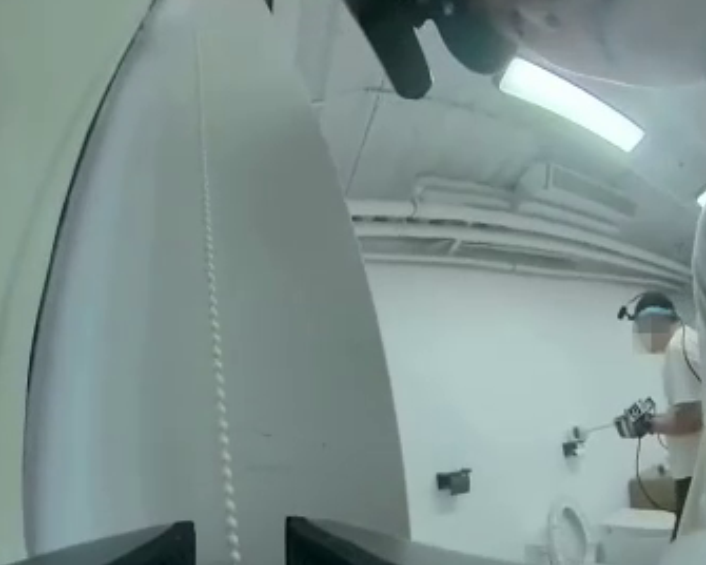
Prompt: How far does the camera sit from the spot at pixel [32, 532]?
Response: Depth: 77 mm.

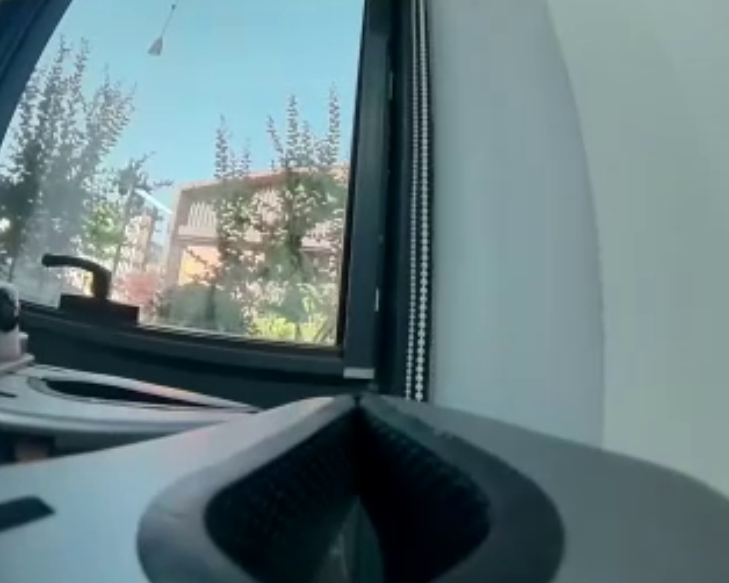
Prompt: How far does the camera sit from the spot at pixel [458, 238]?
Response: Depth: 285 mm.

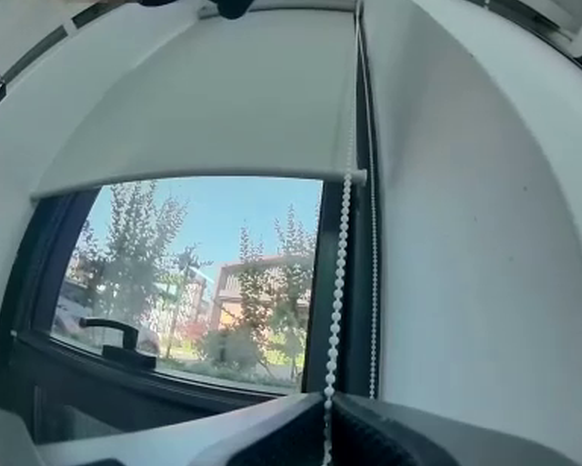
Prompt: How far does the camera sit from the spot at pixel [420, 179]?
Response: Depth: 178 mm.

